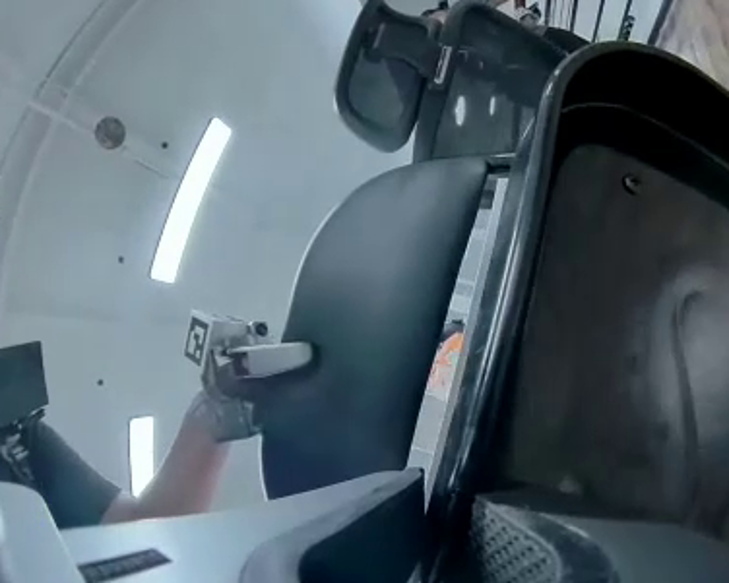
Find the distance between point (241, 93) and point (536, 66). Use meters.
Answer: 3.013
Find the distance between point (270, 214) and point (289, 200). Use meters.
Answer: 0.319
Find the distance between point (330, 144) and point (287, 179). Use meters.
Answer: 0.772
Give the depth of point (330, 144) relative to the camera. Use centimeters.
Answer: 368.1
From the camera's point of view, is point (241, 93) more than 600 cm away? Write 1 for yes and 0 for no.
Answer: 0
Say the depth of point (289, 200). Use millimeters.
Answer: 3528
